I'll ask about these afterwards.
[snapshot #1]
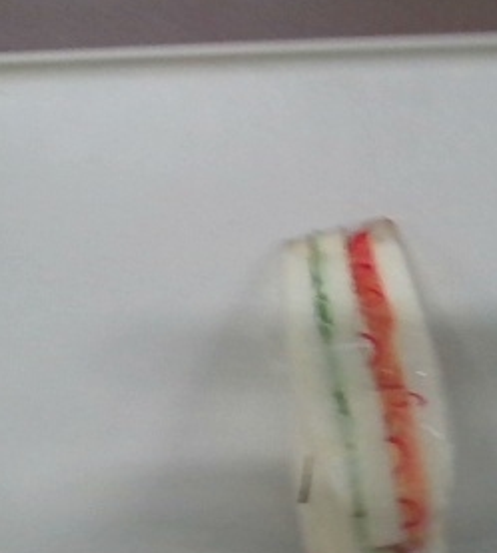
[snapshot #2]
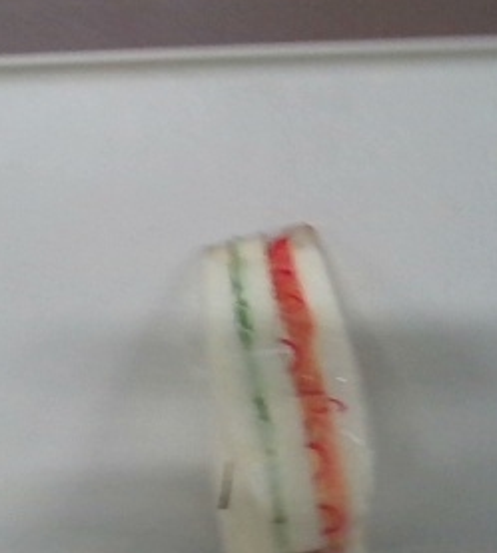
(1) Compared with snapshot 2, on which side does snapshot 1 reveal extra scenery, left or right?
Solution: left
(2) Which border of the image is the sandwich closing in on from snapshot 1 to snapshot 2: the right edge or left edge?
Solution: left edge
